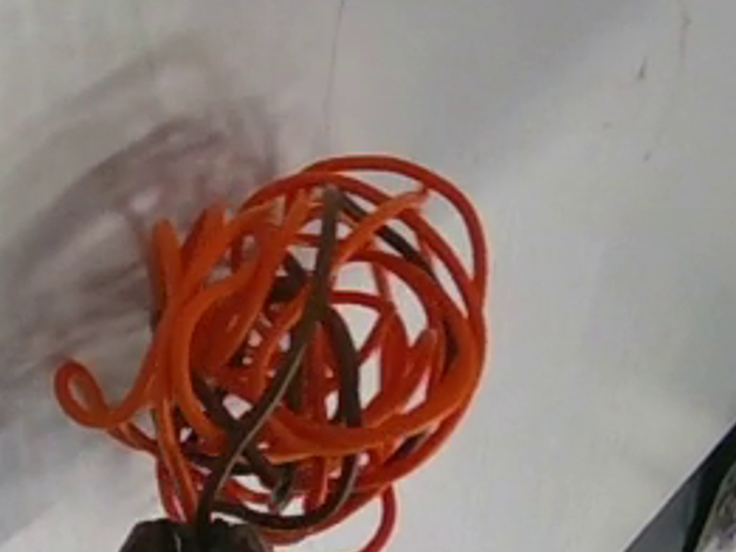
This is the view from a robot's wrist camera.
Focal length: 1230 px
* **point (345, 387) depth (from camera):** 15.4 cm.
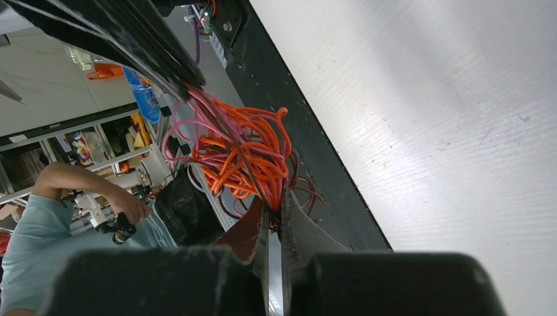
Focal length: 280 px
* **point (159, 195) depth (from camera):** 101.7 cm.
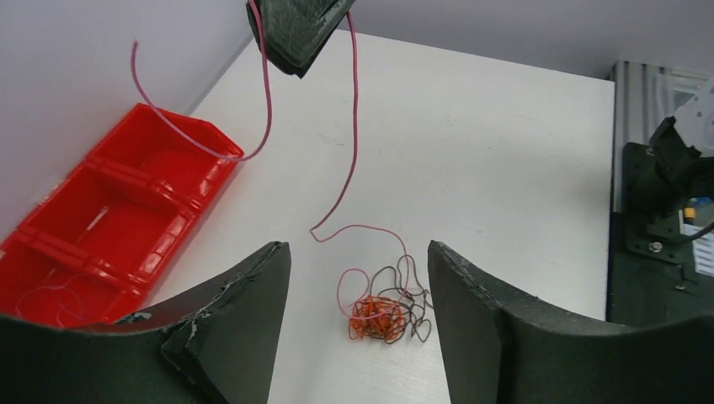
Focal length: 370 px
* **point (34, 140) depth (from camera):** 45.4 cm.
